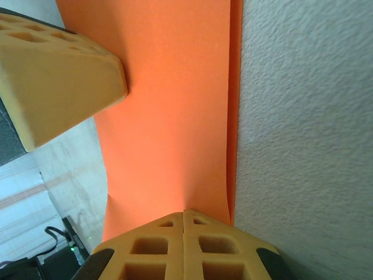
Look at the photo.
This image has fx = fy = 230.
**What's the z-distance of the doubled paper near (169, 116) from the camera in cm?**
7.4 cm

**What is the distance between the doubled paper near (169, 116) and the spot at (349, 38), measured point to point in cm?**
5.1 cm

**Need depth of the spot at (172, 126) from the camera. (in cm)**
7.5 cm

